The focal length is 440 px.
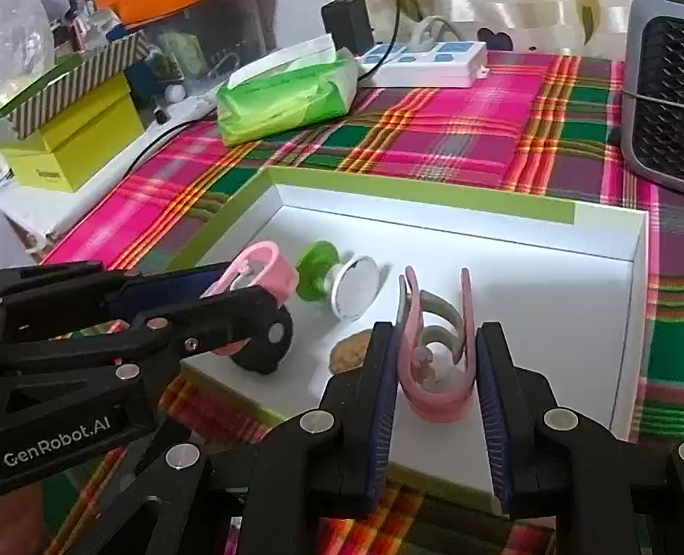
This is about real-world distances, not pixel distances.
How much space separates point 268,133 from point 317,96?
0.060m

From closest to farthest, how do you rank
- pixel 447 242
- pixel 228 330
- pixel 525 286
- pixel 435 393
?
pixel 435 393 → pixel 228 330 → pixel 525 286 → pixel 447 242

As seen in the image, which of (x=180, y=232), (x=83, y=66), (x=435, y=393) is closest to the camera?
(x=435, y=393)

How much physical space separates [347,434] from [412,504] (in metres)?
0.099

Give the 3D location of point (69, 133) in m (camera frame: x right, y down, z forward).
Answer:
(-0.350, -0.160, 0.457)

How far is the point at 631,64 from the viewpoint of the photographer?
195 mm

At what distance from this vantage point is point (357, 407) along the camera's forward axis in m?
0.089

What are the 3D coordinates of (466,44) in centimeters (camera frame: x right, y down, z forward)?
(12.7, -25.1, 41.6)

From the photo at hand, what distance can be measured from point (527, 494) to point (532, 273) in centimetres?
17.0

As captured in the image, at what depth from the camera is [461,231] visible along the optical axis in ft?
0.804

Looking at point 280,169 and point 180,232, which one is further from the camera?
point 180,232

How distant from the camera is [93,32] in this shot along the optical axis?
580 mm

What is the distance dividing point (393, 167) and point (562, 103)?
169 millimetres

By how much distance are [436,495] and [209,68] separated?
64.3 centimetres

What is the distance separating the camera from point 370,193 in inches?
10.38

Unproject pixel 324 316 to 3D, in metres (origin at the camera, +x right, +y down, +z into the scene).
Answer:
(-0.009, 0.021, 0.236)

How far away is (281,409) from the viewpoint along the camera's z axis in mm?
205

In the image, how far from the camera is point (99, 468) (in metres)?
0.207

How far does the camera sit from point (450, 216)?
0.794ft

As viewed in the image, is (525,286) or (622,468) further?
(525,286)

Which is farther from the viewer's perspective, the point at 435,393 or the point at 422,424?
the point at 422,424

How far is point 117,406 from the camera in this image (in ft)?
0.331

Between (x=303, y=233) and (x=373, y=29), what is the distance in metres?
0.363
